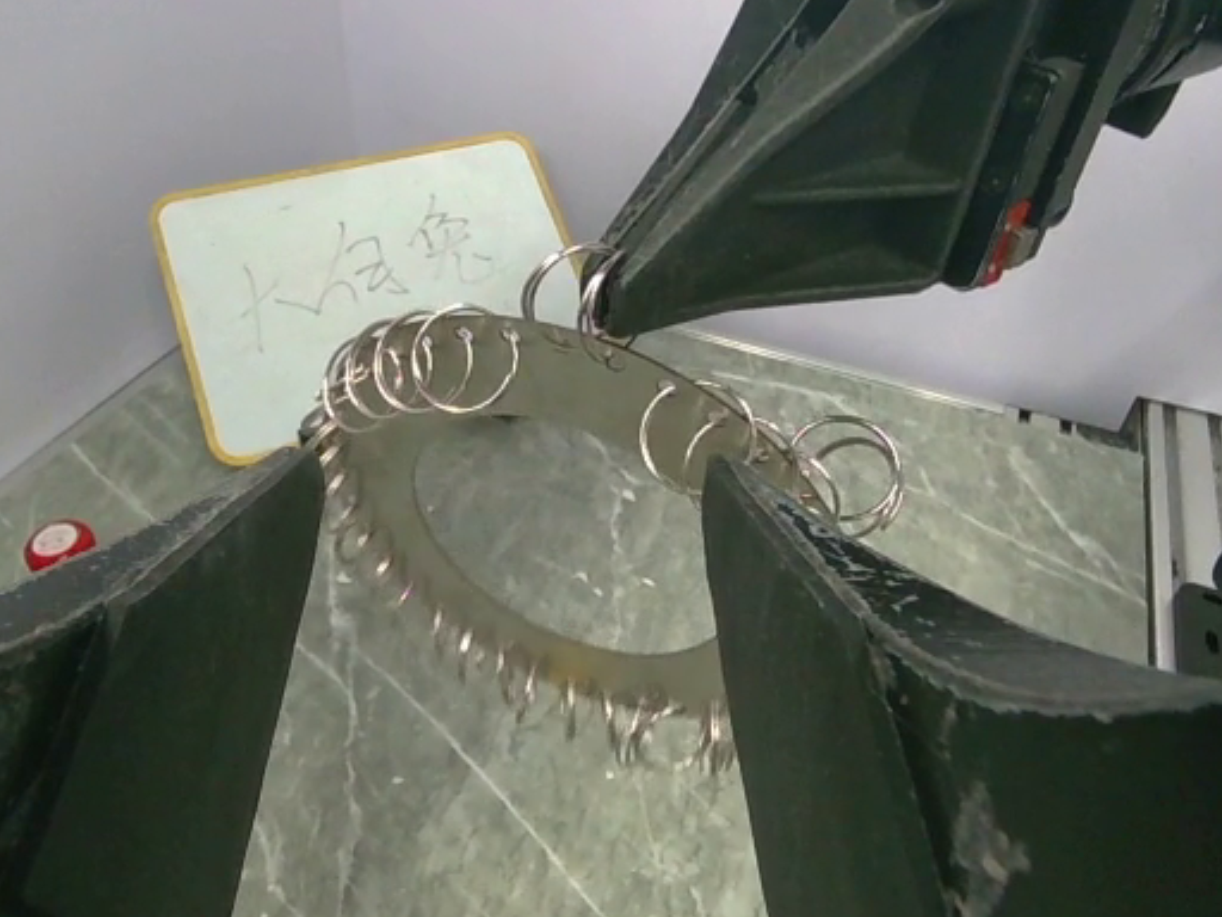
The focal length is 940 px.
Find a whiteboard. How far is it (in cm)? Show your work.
Location: (287, 263)
Edge pixels: (179, 337), (565, 235)
Span in the image = sqrt((565 - 179)^2 + (337 - 235)^2) = 399 px
Real span: about 29.8 cm
Depth = focal length * real span / span in the image = 940 * 29.8 / 399 = 70.2 cm
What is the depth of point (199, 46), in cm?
71.6
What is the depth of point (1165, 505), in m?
0.622
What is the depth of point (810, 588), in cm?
9.2
